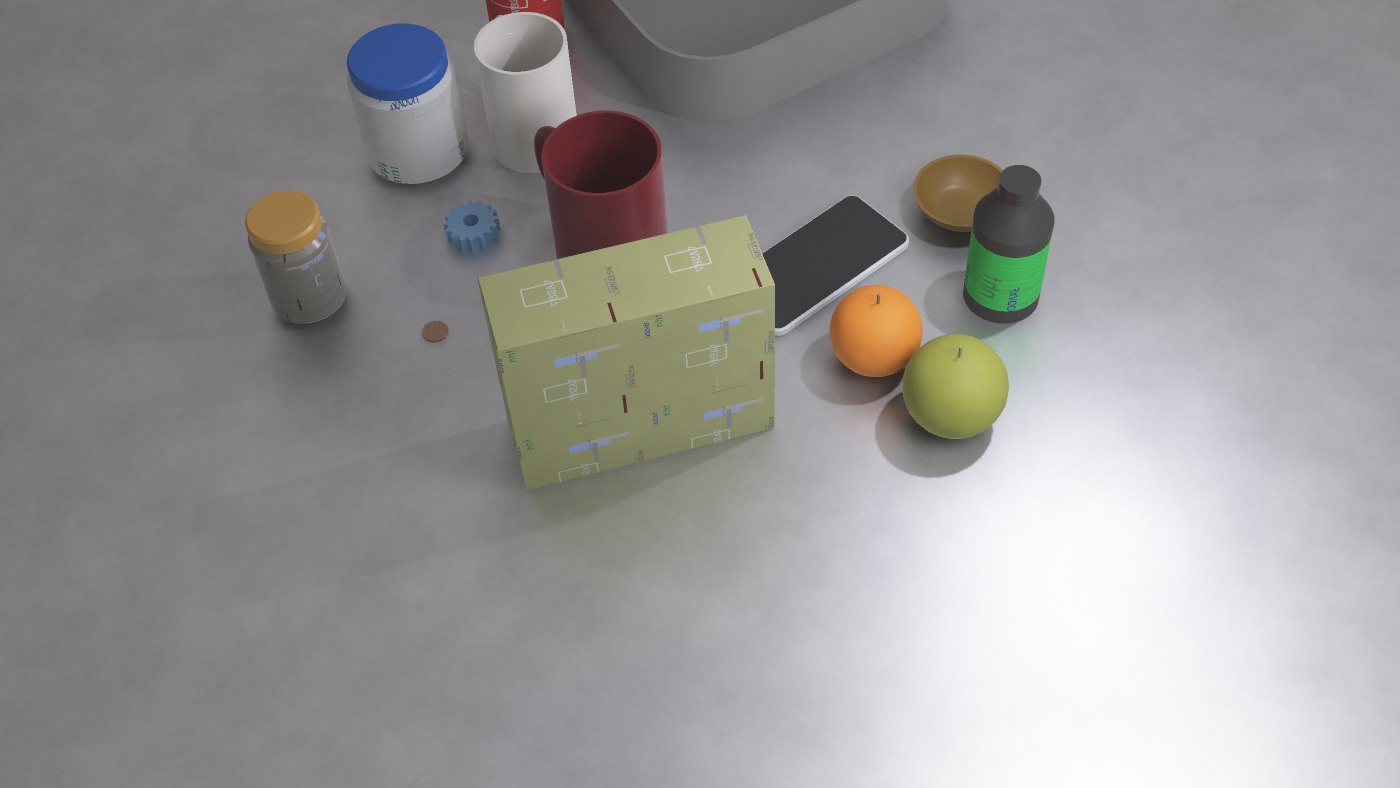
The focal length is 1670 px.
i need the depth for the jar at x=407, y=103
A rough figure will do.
About 4 feet.
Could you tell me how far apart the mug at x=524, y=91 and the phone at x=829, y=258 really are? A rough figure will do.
About 1 foot.
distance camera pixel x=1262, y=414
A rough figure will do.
About 4 feet.
